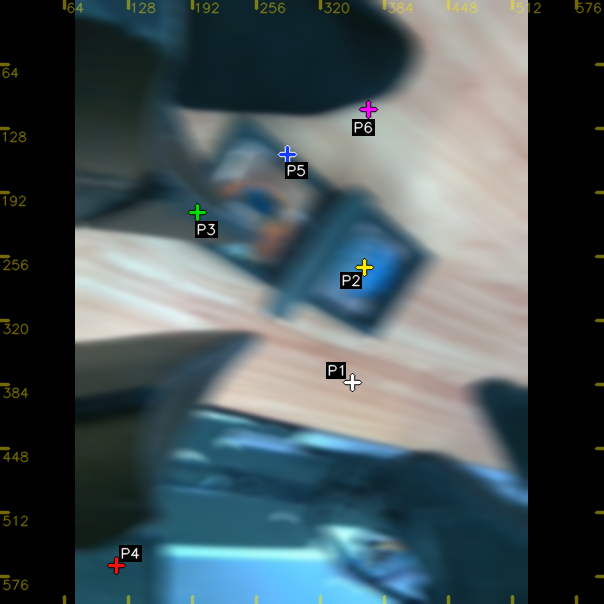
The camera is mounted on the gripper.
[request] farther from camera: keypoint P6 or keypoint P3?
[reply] My answer is keypoint P6.
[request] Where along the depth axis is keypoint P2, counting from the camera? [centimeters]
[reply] The camera is 25.9 centimeters from keypoint P2.
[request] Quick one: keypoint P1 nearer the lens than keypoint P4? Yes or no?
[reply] No.
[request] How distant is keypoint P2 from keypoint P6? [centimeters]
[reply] That's roughly 9.4 centimeters.
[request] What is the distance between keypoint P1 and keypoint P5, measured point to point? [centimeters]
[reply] About 17.6 centimeters.
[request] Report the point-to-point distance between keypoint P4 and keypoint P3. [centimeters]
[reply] approx 6.9 centimeters
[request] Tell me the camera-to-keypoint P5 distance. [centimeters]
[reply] About 22.2 centimeters.
